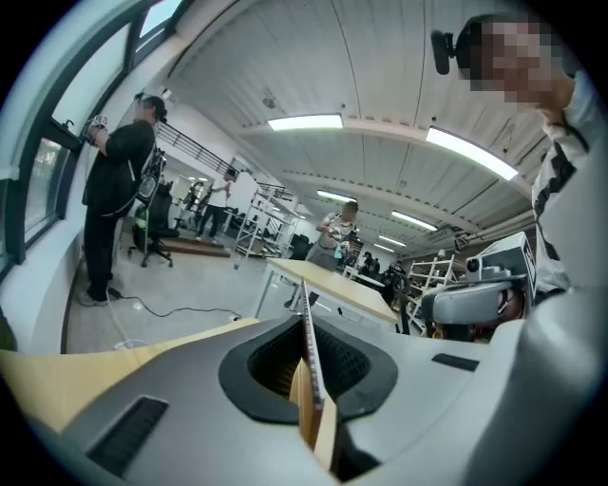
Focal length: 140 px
[request] Is the spot at pixel (180, 239) more remote from the camera than the spot at pixel (389, 151)? Reply YES or NO.
[reply] YES.
[request] Is the spot at pixel (289, 144) more remote from the camera than the spot at pixel (235, 233)? Reply YES or NO.
[reply] NO.
[request] Is the spot at pixel (309, 157) more remote from the camera than the spot at pixel (246, 278)? Reply YES or NO.
[reply] YES.
[request] How much distance separates the camera from the spot at pixel (392, 191)?
[reply] 2.92 meters.
